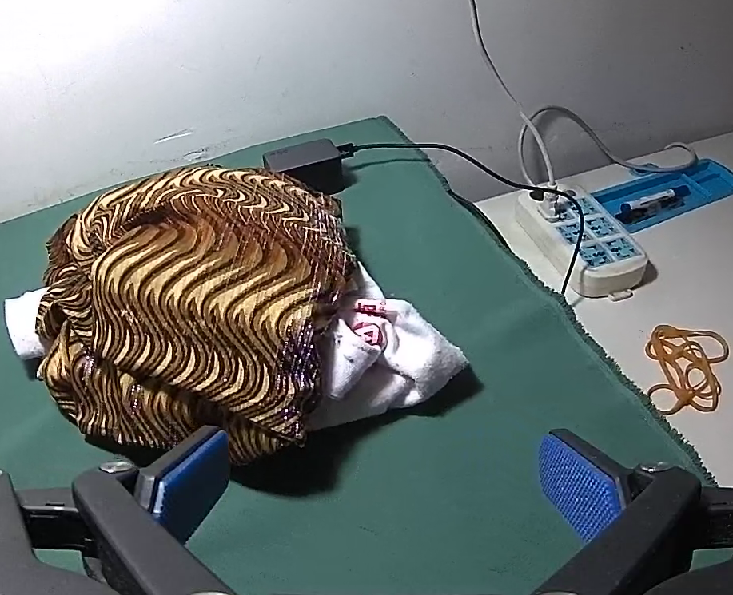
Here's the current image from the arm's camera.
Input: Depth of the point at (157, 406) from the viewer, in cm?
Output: 33 centimetres, roughly.
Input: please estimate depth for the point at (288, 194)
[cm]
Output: Estimated at 41 centimetres.
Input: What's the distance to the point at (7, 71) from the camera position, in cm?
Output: Close to 49 centimetres.
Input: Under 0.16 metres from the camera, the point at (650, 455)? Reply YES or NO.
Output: NO
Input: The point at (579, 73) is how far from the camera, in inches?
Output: About 29 inches.
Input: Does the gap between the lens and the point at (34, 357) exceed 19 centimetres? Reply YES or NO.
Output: YES
